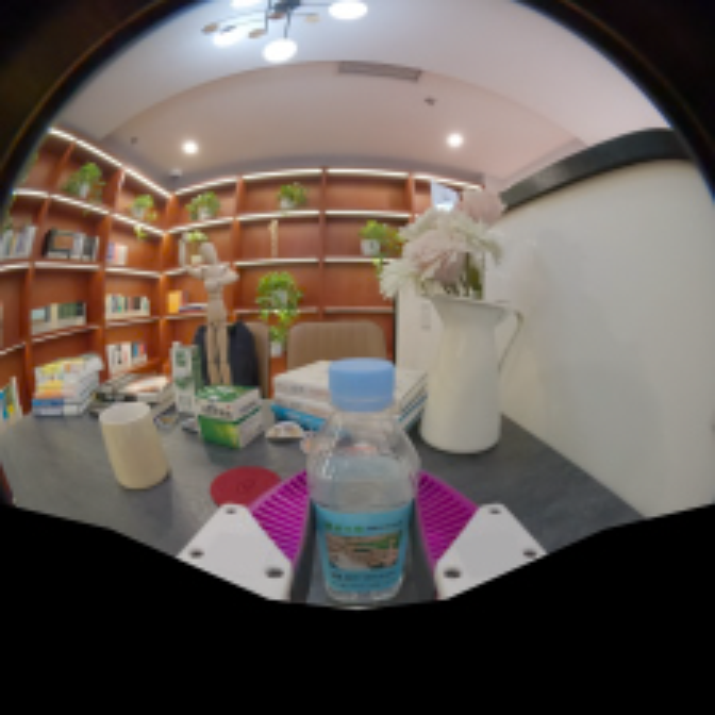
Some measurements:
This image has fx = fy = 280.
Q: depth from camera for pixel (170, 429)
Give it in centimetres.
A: 40.1 cm.
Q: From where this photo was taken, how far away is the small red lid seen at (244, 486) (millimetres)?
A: 275 mm.
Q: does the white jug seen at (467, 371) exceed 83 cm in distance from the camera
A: No.
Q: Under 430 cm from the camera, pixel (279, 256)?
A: Yes.
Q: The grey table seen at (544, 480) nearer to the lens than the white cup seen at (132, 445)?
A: No.
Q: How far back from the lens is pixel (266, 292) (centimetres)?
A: 218.2 cm.
